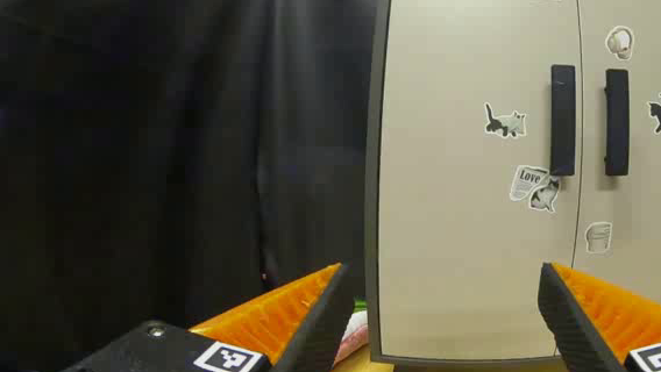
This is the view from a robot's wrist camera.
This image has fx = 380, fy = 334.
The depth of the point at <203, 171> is 794 millimeters.
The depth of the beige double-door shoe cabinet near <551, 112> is 365 millimeters.
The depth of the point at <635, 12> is 296 millimeters.
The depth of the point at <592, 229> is 367 millimeters.
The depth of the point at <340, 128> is 904 millimeters.
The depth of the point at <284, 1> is 900 millimeters.
